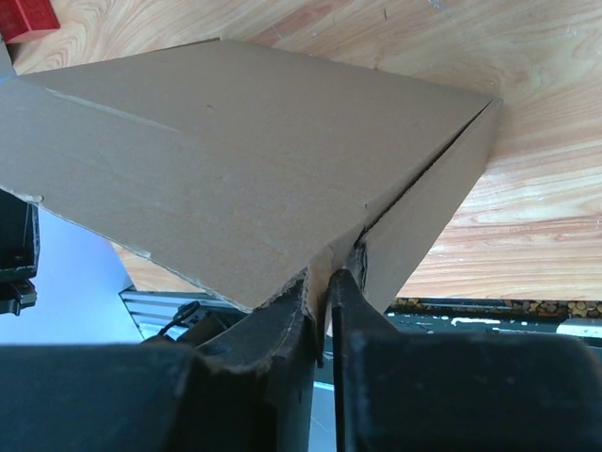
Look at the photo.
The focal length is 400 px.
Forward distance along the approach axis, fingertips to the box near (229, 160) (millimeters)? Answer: Approx. 47 mm
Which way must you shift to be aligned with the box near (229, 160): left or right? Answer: Left
